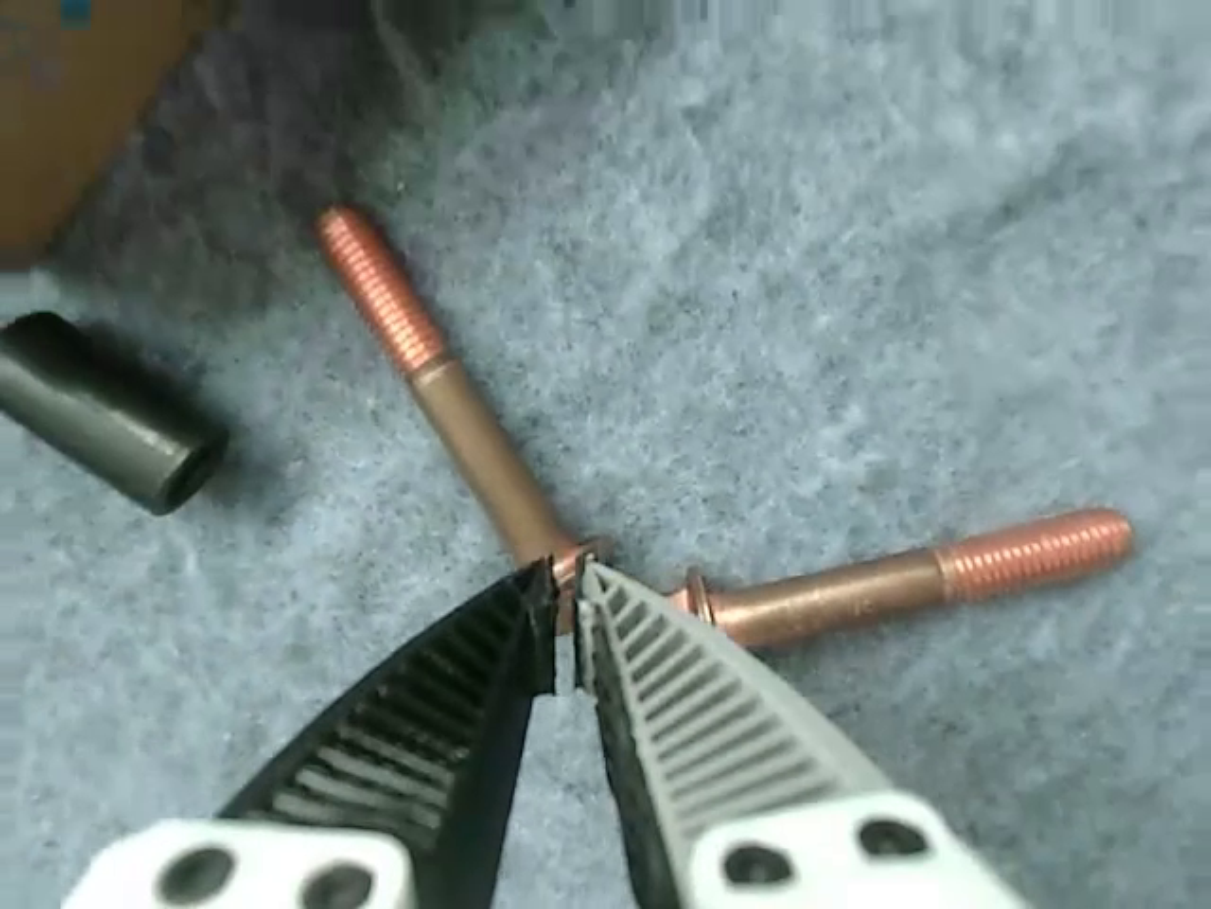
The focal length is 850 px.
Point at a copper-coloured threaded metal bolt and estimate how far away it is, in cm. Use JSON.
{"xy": [456, 409], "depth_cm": 13.3}
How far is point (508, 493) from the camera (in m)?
0.13
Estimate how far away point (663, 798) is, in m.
0.08
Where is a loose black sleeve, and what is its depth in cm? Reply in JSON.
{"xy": [103, 413], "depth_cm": 13.2}
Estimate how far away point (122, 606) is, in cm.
15.8
